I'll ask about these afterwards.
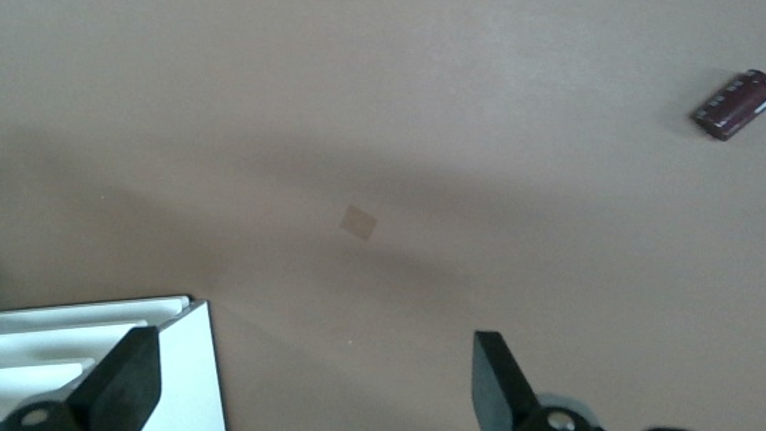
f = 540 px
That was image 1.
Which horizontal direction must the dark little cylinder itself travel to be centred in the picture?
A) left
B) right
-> A
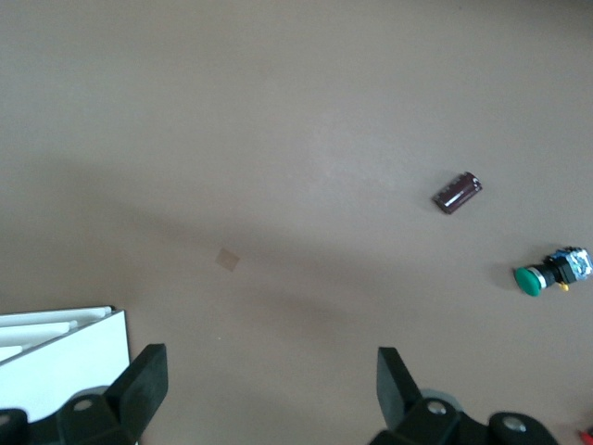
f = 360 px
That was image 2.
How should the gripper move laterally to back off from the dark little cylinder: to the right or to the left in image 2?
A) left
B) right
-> A
